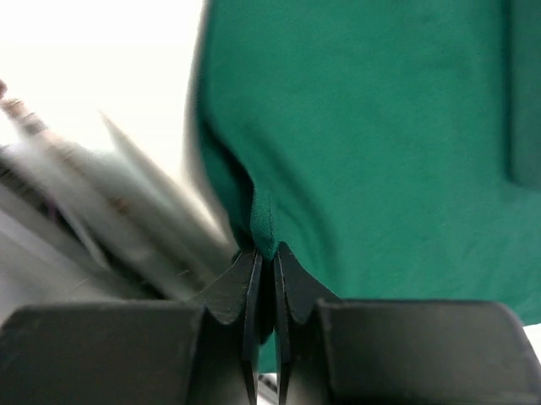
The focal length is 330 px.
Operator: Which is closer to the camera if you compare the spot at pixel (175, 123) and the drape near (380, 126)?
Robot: The spot at pixel (175, 123)
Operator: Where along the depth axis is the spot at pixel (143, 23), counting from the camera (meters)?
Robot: Around 0.11 m
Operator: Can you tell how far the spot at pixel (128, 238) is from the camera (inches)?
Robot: Around 5 in
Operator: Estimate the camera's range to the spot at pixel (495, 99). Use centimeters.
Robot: Around 21 cm
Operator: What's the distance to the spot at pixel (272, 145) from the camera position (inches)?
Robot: Around 6 in
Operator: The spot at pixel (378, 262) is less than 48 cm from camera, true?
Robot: Yes
